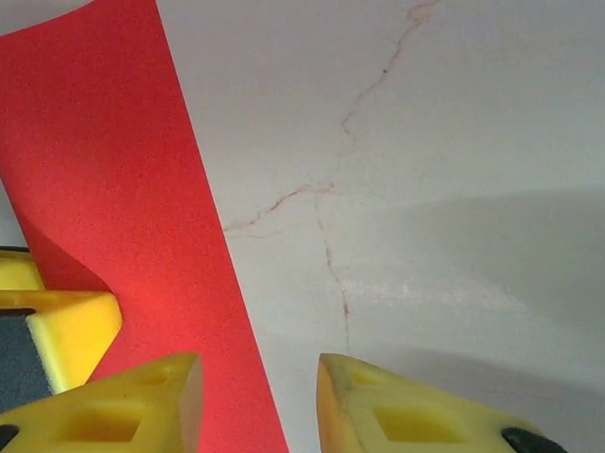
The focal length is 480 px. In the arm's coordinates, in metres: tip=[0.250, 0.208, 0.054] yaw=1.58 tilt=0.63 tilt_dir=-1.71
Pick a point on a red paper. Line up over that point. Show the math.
Red paper: pixel (76, 95)
Spot straight below the gripper: (355, 283)
Gap right in the picture ≈ -0.111 m
Gap up in the picture ≈ 0.039 m
Picture right, in the arm's axes = (cos(yaw), sin(yaw)) = (cos(1.58), sin(1.58)) = (-0.009, 1.000)
Picture up, in the arm's axes = (-sin(yaw), cos(yaw)) = (-1.000, -0.009)
Move = gap right × picture right + gap up × picture up = -0.111 × (-0.009, 1.000) + 0.039 × (-1.000, -0.009) = (-0.038, -0.111) m
Goal = tip + move = (0.250, 0.208) + (-0.038, -0.111) = (0.212, 0.097) m
Length of the move = √((-0.038)² + (-0.111)²) = 0.117 m
Lined up before moving (within 0.02 m)? 0.117 ≥ 0.02, so no
